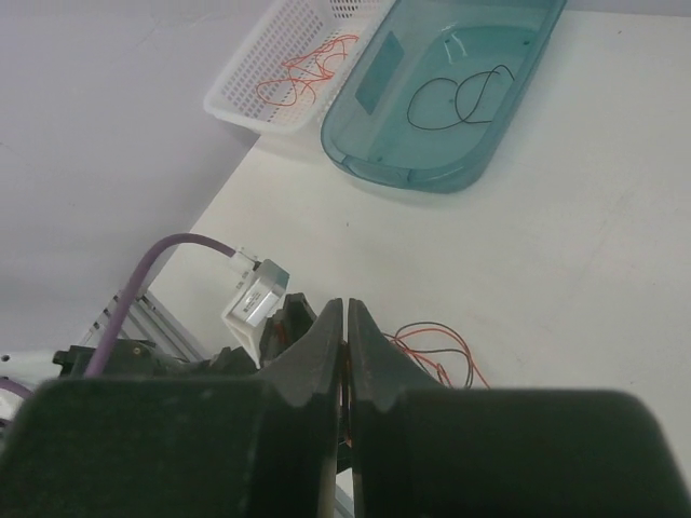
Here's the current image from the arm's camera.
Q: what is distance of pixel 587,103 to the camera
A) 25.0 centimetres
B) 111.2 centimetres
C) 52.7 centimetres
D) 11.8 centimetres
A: C
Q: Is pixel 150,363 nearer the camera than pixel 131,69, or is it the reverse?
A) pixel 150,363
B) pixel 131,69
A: A
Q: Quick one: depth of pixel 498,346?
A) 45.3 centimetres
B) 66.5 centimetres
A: A
